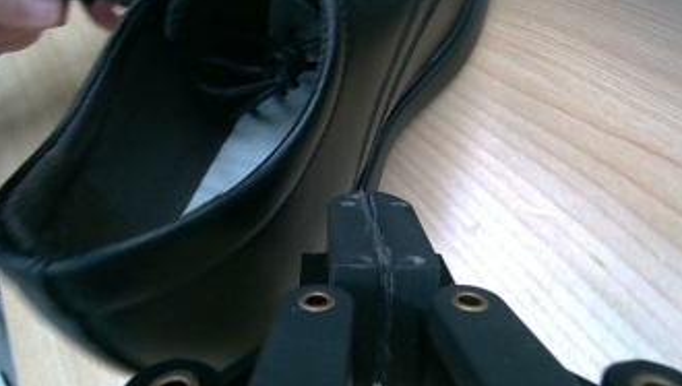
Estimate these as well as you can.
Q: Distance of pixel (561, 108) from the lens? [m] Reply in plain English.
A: Its depth is about 0.182 meters.
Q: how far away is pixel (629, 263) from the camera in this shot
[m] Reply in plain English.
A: About 0.145 meters from the camera.
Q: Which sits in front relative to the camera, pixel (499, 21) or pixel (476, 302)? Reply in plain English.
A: Pixel (476, 302), I think.
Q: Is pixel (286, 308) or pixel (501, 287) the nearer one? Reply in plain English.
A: Should be pixel (286, 308).
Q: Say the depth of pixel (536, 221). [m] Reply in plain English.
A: 0.160 meters, roughly.
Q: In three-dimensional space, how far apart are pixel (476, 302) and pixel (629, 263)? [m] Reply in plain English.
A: About 0.102 meters.
